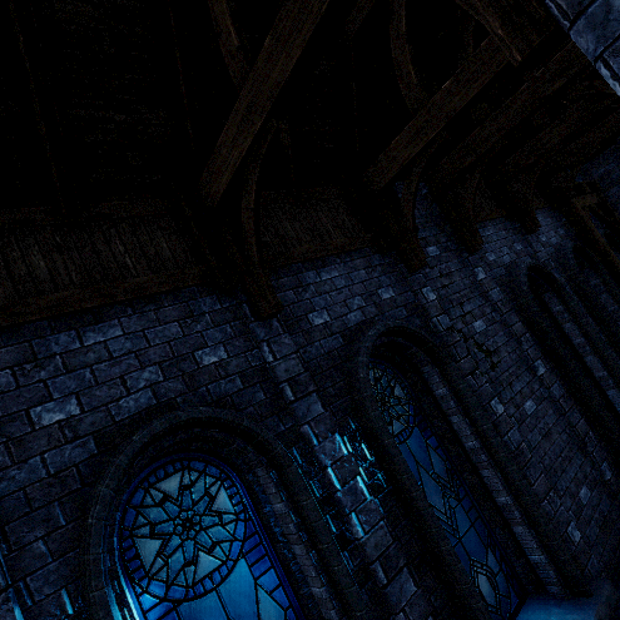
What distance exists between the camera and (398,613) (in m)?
3.73

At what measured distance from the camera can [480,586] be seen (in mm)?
4993

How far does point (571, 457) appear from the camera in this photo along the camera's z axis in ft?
21.9

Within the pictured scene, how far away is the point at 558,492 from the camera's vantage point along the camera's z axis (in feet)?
19.9

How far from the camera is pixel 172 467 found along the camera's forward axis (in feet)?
11.9

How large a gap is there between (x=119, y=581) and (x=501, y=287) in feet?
25.3

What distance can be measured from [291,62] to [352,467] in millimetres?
3767

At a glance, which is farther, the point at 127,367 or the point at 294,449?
the point at 294,449

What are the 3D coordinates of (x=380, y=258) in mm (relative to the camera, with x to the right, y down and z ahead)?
(1046, -774, 6287)

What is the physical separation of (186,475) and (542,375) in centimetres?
633

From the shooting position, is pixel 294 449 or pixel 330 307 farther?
pixel 330 307

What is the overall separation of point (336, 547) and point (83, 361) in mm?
2729

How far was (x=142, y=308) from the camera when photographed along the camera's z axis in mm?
3765

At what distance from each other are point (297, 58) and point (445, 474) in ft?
17.0

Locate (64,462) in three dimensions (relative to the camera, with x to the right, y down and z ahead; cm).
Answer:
(-186, 116, 285)

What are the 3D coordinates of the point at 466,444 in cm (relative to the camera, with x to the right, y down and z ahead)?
(212, 184, 557)

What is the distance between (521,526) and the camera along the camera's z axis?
5.29m

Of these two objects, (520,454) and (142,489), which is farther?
(520,454)

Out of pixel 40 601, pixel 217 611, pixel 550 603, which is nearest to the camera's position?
pixel 40 601

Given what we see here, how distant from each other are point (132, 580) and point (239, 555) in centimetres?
96

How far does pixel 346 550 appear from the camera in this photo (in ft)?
12.5

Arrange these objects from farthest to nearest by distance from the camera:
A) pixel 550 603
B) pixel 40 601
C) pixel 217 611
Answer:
pixel 550 603
pixel 217 611
pixel 40 601

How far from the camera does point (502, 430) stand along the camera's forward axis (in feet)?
19.4
